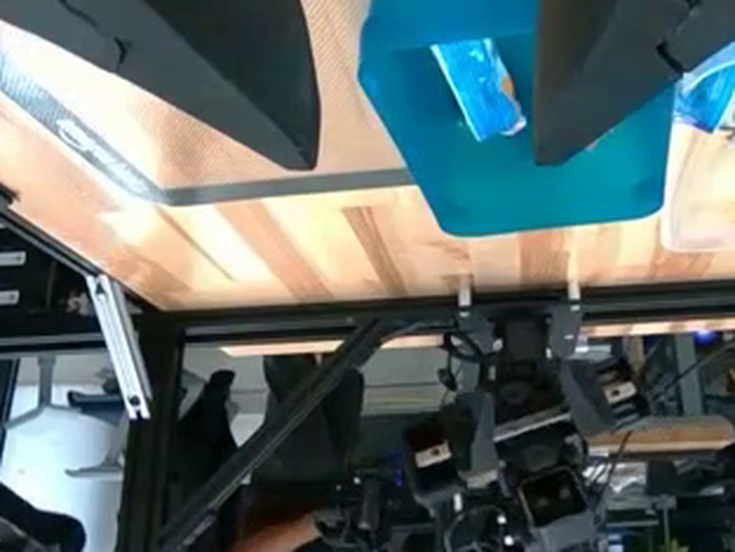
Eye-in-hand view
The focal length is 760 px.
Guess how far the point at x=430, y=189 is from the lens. 42.1 cm
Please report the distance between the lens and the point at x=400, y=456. 58.6 cm
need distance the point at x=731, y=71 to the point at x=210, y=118 34.9 cm
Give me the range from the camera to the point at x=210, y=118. 9.1 cm
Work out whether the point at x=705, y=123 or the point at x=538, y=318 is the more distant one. the point at x=538, y=318
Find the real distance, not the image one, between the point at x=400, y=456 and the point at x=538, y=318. 24.2 cm
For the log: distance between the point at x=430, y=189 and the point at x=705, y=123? 16.2 cm
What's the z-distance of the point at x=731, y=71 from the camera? 36.2 cm
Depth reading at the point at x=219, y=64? 7.7 cm
